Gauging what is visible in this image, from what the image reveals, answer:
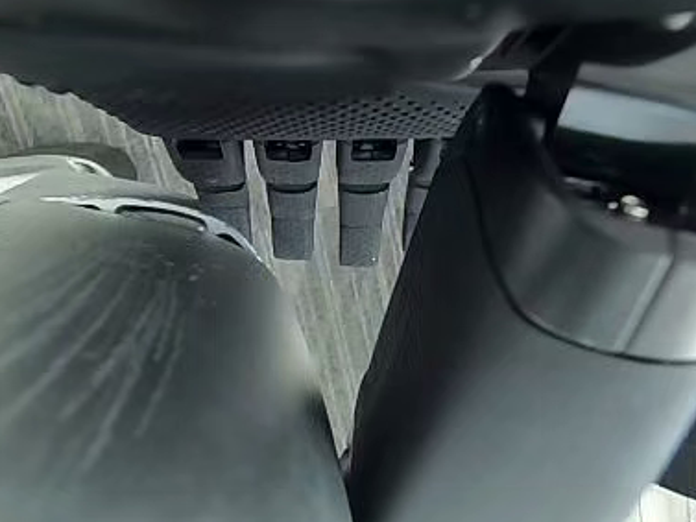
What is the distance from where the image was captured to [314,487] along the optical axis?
0.08 meters

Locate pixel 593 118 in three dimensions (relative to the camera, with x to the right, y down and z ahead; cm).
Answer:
(2.4, -1.4, 5.6)

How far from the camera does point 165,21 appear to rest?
5.3 centimetres

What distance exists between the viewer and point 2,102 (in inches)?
20.57

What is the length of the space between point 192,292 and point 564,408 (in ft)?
0.22

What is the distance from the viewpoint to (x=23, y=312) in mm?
85

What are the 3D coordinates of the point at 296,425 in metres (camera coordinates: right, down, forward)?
(-0.008, 0.026, 0.089)

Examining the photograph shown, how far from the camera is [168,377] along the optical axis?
0.277 ft

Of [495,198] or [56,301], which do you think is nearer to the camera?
[495,198]

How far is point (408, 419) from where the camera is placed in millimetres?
70

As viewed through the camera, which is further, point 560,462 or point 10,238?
point 10,238

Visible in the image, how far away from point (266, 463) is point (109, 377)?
0.03 meters

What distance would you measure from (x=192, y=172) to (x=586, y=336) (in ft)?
0.35

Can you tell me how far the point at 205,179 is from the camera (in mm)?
143

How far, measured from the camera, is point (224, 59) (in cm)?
5.9

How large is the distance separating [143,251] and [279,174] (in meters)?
0.05

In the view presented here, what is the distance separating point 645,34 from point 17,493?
0.273ft

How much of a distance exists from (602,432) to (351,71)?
0.05 metres

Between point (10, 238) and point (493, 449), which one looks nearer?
point (493, 449)

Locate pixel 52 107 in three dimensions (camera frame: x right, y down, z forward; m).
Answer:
(-0.293, -0.152, 0.542)

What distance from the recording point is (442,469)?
67mm
